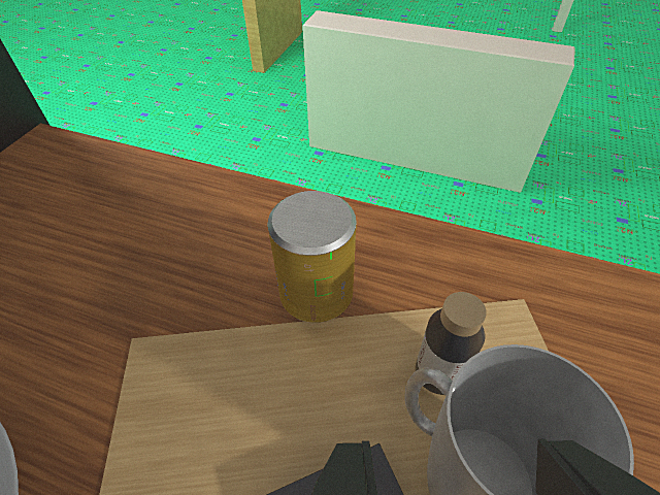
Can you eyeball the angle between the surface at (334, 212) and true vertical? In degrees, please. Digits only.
90
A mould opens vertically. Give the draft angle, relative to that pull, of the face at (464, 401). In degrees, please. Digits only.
4
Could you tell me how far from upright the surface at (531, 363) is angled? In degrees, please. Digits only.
1
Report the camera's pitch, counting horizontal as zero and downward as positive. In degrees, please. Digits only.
49
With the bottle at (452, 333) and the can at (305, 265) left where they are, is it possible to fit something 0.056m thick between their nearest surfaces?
yes
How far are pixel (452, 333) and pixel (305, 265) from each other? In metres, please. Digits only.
0.123
